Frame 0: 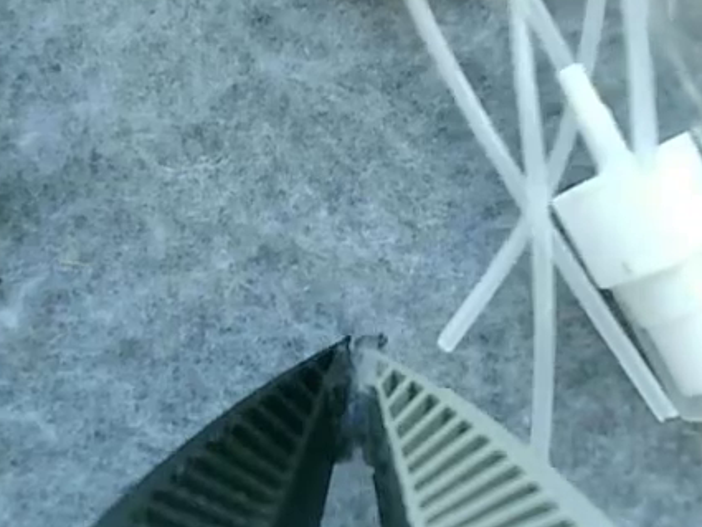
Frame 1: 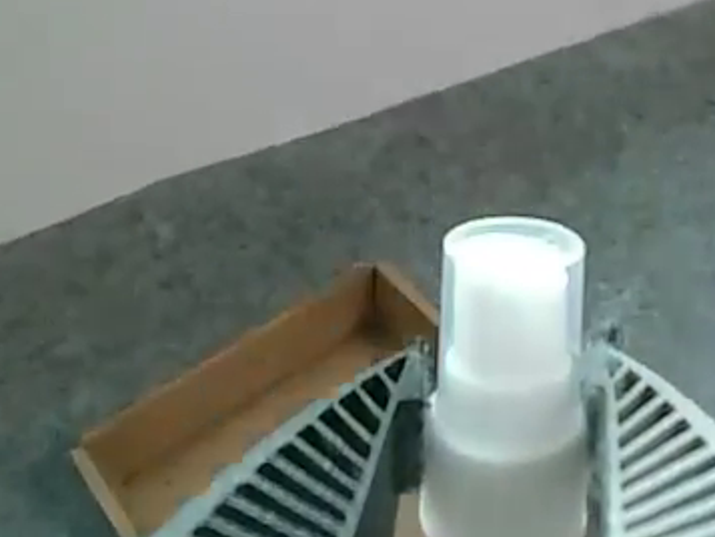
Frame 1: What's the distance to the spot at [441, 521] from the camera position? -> 13.1 cm
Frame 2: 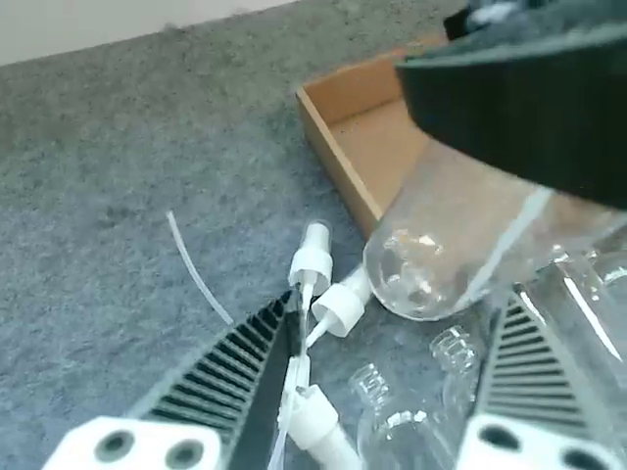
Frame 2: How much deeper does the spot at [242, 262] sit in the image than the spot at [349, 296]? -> 3.9 cm
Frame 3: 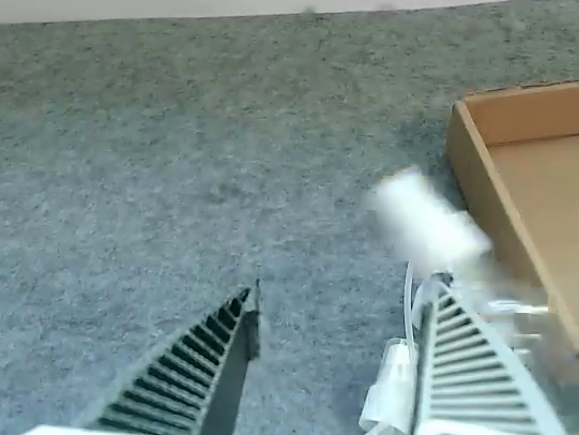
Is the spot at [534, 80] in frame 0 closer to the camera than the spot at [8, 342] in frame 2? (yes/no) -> yes
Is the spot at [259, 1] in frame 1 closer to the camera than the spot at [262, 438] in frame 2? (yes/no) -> no
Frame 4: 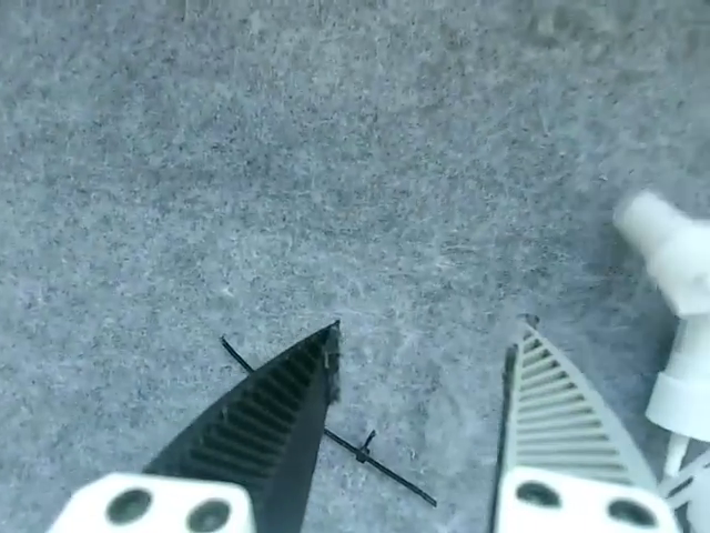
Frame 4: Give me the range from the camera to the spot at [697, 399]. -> 16.8 cm
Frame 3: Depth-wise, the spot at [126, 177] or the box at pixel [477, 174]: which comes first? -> the box at pixel [477, 174]
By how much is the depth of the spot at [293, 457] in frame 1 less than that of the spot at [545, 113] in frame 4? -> 7.4 cm
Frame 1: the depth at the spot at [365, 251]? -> 47.9 cm
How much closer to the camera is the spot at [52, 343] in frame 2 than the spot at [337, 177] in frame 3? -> 5.7 cm
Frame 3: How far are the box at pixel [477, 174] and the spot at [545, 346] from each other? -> 9.2 cm
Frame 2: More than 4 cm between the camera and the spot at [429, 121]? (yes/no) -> yes
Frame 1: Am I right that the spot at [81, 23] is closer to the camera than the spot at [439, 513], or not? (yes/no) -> no
